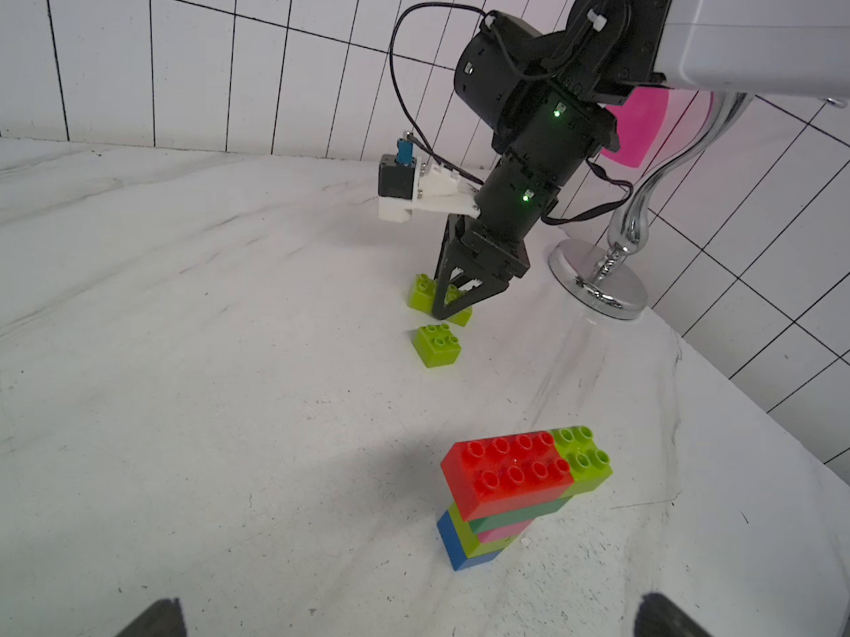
What would a ruler say the red block at (507, 472) is, lengthwise? A rough figure will do.
=> ~7 centimetres
Along the viewing direction, how far away is the lime rectangular brick at (587, 459)? A rough figure will do.
=> ~26 centimetres
